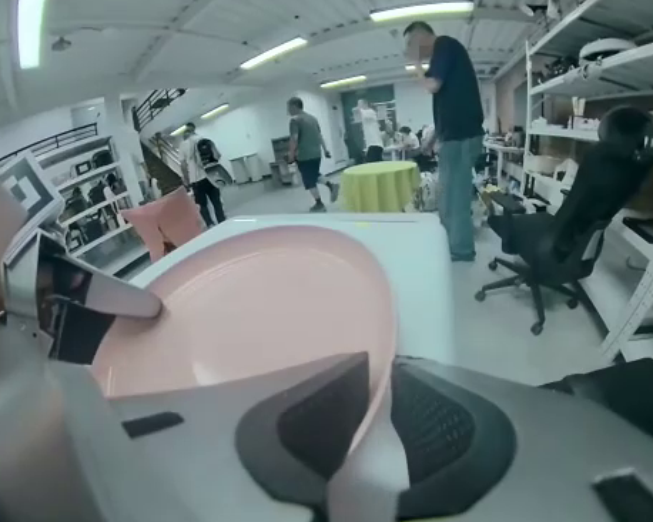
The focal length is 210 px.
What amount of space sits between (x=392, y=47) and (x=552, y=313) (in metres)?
5.34

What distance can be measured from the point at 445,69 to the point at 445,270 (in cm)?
132.8

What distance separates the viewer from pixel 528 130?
1372mm

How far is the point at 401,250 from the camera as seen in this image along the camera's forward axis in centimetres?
30.9

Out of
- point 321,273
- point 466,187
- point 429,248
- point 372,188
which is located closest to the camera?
point 321,273

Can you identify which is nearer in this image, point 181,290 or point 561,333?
point 181,290

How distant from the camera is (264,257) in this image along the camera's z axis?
21.6 cm

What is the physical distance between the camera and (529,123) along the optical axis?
1324mm

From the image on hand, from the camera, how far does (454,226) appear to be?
132.9 centimetres

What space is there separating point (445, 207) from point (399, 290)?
54.02 inches

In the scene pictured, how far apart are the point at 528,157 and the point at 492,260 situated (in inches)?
52.48

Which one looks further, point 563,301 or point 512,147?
point 512,147

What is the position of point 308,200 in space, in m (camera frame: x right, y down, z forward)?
(-0.357, -1.132, 4.019)

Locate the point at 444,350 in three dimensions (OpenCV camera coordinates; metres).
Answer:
(0.098, 0.079, 0.160)

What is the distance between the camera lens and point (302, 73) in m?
4.32

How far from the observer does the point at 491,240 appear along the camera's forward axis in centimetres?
161.1

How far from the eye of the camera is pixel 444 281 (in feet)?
0.76

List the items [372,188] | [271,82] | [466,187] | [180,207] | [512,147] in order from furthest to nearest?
[271,82]
[512,147]
[180,207]
[372,188]
[466,187]

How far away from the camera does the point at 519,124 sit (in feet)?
6.56

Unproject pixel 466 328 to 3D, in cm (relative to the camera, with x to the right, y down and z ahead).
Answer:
(75.8, 39.4, 100.3)

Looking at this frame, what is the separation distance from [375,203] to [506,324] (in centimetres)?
116.7

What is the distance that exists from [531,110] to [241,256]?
2.81 m

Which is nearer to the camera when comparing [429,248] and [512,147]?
[429,248]
